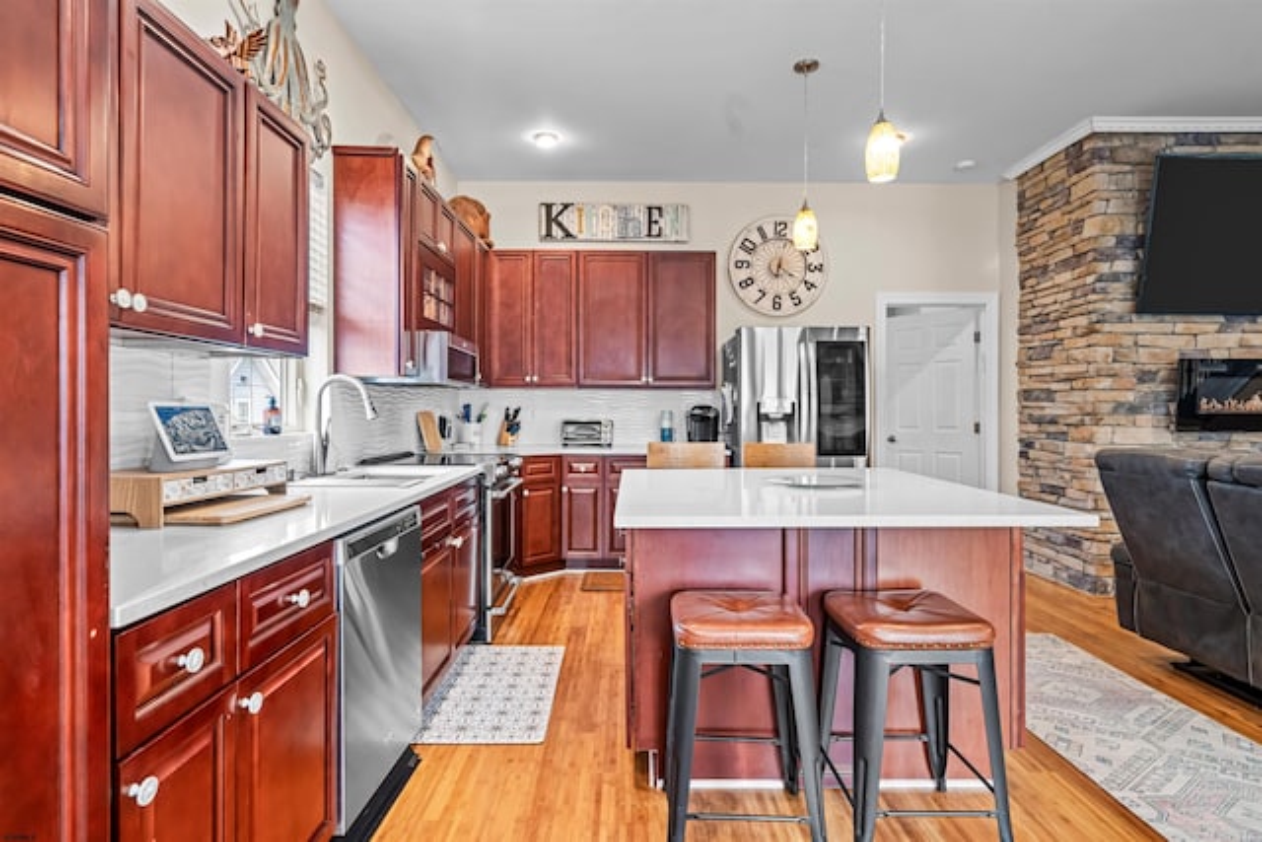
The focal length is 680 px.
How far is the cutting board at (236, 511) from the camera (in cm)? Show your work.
Edge pixels: (164, 522), (309, 499)
Physical size ≈ 36.2 cm
Size in the image = √((309 − 164)² + (522 − 499)²) = 147 px
Depth = focal length × physical size ÷ size in the image = 680 × 36.2 ÷ 147 = 167.5 cm
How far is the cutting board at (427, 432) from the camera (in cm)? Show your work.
Edge pixels: (424, 410), (434, 454)
Physical size ≈ 28.1 cm
Size in the image = √((434 − 424)² + (454 − 410)²) = 45 px
Depth = focal length × physical size ÷ size in the image = 680 × 28.1 ÷ 45 = 424.6 cm
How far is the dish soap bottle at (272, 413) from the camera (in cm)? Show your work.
Edge pixels: (272, 395), (272, 435)
Physical size ≈ 14.5 cm
Size in the image = 435 − 395 = 40 px
Depth = focal length × physical size ÷ size in the image = 680 × 14.5 ÷ 40 = 246.5 cm
